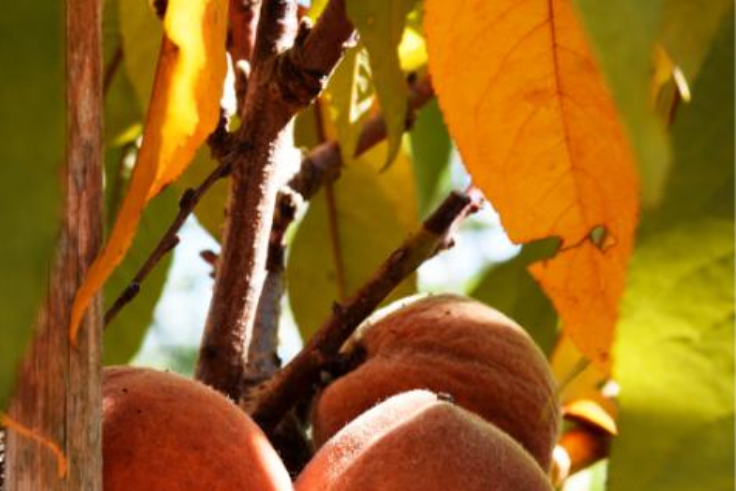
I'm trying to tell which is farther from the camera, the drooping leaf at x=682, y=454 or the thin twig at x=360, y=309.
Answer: The thin twig.
